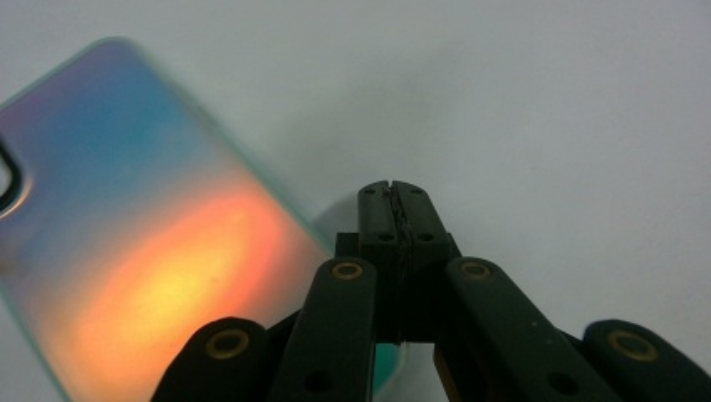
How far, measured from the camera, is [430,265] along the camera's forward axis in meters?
0.074

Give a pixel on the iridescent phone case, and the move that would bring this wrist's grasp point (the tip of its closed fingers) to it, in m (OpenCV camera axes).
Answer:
[143,243], offset (-0.074, 0.005, -0.004)

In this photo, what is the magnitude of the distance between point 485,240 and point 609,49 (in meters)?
0.088

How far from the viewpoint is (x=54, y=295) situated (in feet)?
0.345

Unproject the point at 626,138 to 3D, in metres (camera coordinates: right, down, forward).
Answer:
(0.089, -0.021, 0.119)

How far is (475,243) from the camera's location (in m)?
0.108

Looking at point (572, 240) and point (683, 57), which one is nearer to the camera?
point (572, 240)

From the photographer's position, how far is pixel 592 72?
127mm

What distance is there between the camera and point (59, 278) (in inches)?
4.19

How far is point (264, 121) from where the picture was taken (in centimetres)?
12.3

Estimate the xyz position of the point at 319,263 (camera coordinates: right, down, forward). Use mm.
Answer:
(-11, 18, 107)

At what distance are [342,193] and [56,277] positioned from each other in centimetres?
8.8

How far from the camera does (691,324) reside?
3.95 inches

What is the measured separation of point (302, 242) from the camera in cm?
10.9

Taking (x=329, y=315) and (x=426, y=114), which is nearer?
(x=329, y=315)

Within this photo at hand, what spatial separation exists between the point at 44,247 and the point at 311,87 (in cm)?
9.7

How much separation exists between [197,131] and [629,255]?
5.53 inches

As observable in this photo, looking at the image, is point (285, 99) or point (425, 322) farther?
point (285, 99)
